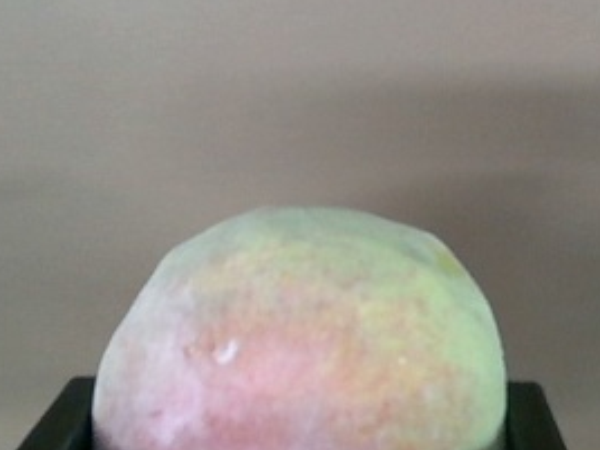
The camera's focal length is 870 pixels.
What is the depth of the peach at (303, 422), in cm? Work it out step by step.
Actual size ≈ 6.5 cm
Edges: (92, 422), (504, 422)
Size in the image = 504 − 92 = 412 px
Depth = focal length × actual size / size in the image = 870 × 6.5 / 412 = 13.7 cm
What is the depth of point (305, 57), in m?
0.281
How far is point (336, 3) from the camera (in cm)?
27.9
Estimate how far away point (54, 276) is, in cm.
29.0
